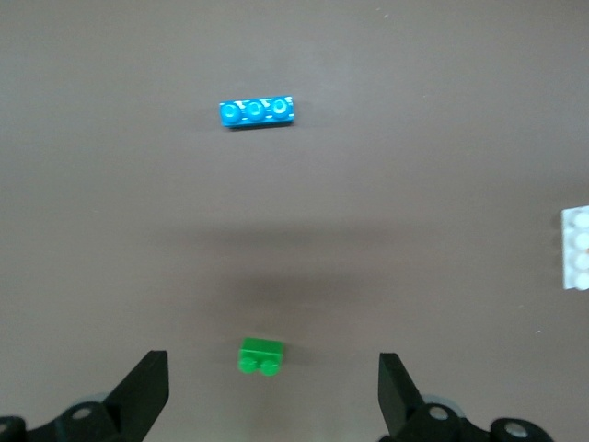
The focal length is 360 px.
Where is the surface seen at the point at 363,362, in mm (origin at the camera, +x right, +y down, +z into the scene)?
(109, 225, 583)

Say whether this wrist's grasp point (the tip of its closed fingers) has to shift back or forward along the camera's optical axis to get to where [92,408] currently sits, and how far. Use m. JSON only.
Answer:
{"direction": "back", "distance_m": 0.059}

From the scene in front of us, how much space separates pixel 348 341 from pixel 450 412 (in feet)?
1.609

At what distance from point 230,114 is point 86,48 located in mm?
224

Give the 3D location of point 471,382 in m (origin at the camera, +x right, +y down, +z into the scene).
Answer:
(0.292, 0.264, 0.592)

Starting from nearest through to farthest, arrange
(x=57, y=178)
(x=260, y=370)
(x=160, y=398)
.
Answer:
1. (x=160, y=398)
2. (x=57, y=178)
3. (x=260, y=370)

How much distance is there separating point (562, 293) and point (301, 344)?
423 millimetres

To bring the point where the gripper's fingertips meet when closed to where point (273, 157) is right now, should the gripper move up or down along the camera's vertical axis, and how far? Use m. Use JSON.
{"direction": "up", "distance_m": 0.159}

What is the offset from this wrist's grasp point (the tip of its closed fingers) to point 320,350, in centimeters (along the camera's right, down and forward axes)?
(4.8, 14.1, 41.4)

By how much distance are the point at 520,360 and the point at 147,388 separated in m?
0.641

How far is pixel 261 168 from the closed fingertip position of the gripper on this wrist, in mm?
383

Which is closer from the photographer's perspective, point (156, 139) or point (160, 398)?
point (160, 398)

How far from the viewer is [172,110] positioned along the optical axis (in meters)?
0.500

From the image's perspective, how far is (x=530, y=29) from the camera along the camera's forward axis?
0.480m

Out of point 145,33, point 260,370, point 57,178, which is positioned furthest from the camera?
point 260,370

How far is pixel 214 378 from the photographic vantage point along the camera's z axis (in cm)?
58.8

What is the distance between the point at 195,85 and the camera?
1.618 feet

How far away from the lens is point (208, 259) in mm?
544

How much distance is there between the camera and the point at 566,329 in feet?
1.879

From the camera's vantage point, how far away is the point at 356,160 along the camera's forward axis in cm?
51.6

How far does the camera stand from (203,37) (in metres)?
0.480

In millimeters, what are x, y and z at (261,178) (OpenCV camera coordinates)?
(-52, -68, 520)

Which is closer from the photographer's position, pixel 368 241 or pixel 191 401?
pixel 368 241

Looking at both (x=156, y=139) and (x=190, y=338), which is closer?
(x=156, y=139)

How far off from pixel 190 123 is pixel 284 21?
189 mm

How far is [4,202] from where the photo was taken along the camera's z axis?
1.725ft

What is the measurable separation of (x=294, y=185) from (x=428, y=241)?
0.725 feet
